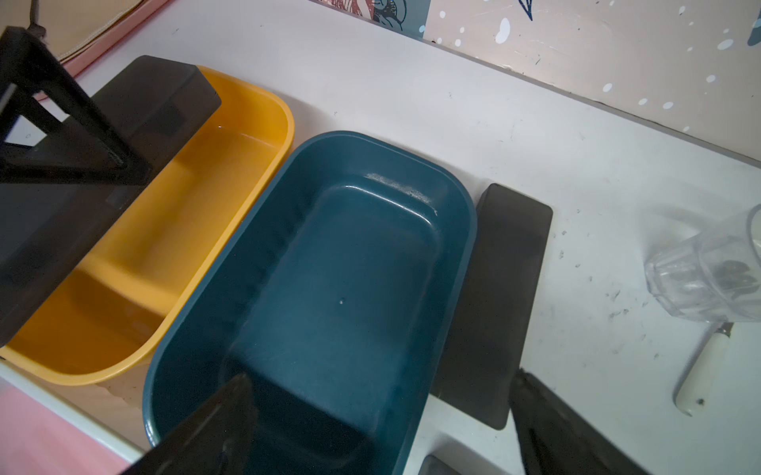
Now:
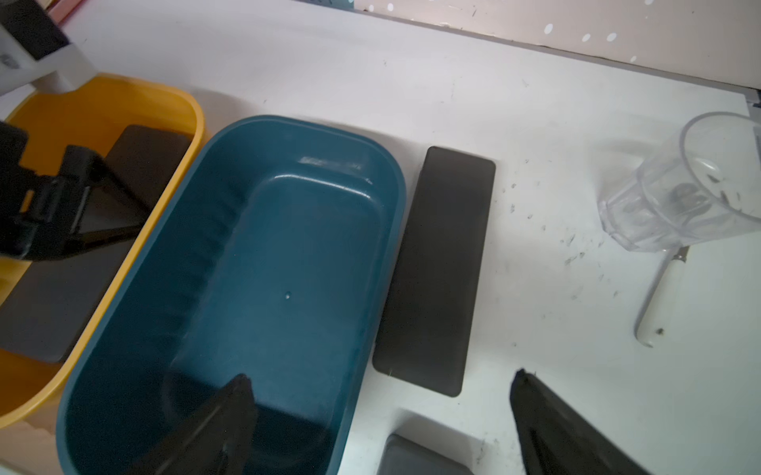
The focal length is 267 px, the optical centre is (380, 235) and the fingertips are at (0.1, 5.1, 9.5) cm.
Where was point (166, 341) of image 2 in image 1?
[228, 326]
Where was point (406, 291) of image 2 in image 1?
[460, 317]
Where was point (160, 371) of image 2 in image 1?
[220, 354]
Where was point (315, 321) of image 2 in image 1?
[365, 330]
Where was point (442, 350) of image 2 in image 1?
[489, 381]
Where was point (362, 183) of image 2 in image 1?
[423, 206]
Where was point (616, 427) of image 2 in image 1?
out of view
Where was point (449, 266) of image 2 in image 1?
[502, 301]
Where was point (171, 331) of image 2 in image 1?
[233, 317]
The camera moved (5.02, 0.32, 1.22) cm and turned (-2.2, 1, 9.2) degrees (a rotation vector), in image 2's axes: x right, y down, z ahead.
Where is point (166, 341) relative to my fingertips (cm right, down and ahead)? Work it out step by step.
Same point in image 1: (228, 326)
Lens distortion: small
Corrected for the turn = (228, 326) rotated by (2.2, -1, -9.2) degrees = (240, 339)
Shift in x = 240 - 166 = 74 px
Pixels from centre = 240 - 380 = -140 px
Depth = (focal length × move right - pixels from centre × move ahead) / shift = (267 × 5.02 - (-140) × 1.22) / 74 = (1340.34 - (-170.8)) / 74 = 1511.14 / 74 = 20.4 cm
Right of the camera ≈ -16.4 cm
Down from the camera ≈ 7.6 cm
From the fingertips = (right, down, depth) - fingertips = (-16.4, 7.6, 20.4) - (0.1, 5.1, 9.5) = (-16.5, 2.5, 10.9) cm
Between the fingers? no
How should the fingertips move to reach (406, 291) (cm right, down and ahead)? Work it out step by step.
Same point in image 1: (460, 317)
Lens distortion: small
Corrected for the turn = (460, 317) rotated by (2.2, -1, -9.2) degrees = (465, 292)
Shift in x = 465 - 406 = 59 px
Pixels from centre = 465 - 380 = 85 px
Depth = (focal length × move right - pixels from centre × move ahead) / shift = (267 × 5.02 - 85 × 1.22) / 59 = (1340.34 - 103.7) / 59 = 1236.64 / 59 = 21.0 cm
Right of the camera ≈ 2.0 cm
Down from the camera ≈ 4.1 cm
From the fingertips = (right, down, depth) - fingertips = (2.0, 4.1, 21.0) - (0.1, 5.1, 9.5) = (1.9, -1.0, 11.5) cm
Between the fingers? no
